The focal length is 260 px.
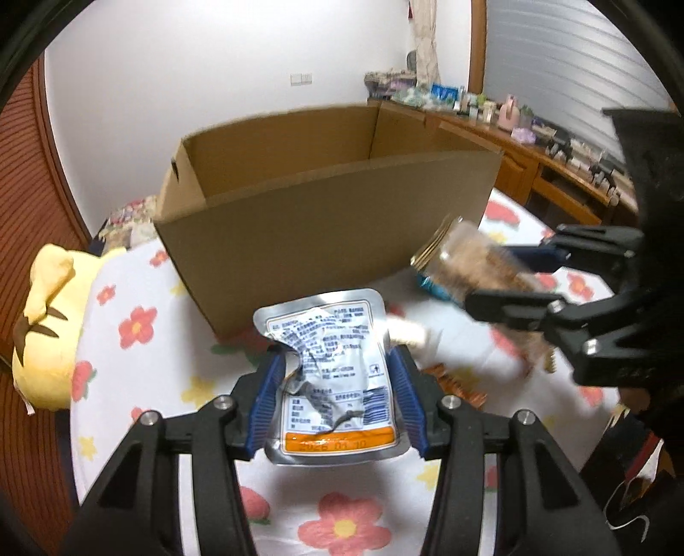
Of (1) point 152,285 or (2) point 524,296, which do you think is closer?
(2) point 524,296

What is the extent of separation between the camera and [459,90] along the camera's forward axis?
1.413 meters

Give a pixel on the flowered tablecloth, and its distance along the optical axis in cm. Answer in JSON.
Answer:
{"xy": [137, 329], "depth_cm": 21.2}

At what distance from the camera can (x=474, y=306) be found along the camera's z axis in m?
0.122

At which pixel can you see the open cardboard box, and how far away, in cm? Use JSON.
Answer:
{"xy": [325, 227], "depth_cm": 17.7}

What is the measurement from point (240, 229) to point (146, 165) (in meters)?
2.073

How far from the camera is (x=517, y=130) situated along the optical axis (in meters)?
1.004

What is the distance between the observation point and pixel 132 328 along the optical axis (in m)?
0.212

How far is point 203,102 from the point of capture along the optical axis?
1.349 meters

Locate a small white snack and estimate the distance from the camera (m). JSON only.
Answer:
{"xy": [406, 332], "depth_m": 0.201}

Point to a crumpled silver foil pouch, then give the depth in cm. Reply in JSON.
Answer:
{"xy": [329, 368], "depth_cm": 10.8}

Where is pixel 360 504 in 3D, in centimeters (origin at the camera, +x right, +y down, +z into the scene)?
(1.3, 14.2, 12.4)

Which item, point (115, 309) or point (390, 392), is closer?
point (390, 392)

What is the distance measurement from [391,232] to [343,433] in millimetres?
163

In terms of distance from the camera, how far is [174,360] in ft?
0.634

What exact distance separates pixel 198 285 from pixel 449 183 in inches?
8.46

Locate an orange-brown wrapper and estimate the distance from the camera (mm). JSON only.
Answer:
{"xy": [453, 387], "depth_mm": 160}

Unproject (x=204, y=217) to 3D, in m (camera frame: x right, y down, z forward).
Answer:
(-0.076, -0.037, 0.129)

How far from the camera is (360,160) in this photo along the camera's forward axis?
1.345ft

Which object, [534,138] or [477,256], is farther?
[534,138]

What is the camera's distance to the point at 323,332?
0.385 feet

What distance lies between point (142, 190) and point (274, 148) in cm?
194.6

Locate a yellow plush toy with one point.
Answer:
(43, 325)
